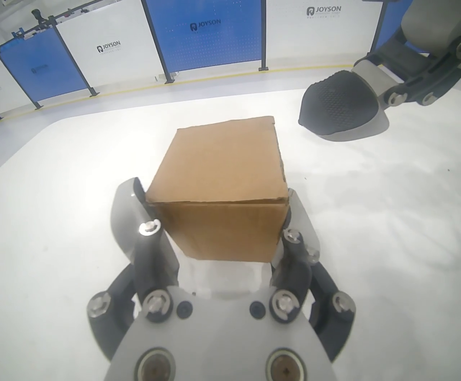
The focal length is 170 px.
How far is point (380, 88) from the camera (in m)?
0.09
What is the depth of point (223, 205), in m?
0.09
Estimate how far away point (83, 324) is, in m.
0.13
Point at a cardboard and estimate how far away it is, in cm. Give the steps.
Location: (218, 189)
Edge pixels: (148, 203), (287, 186)
Apparent size = sqrt((287 - 148)**2 + (203 - 186)**2) = 140 px
True size ~ 7.6 cm
Distance = focal length * true size / apparent size = 170 * 7.6 / 140 = 9.2 cm
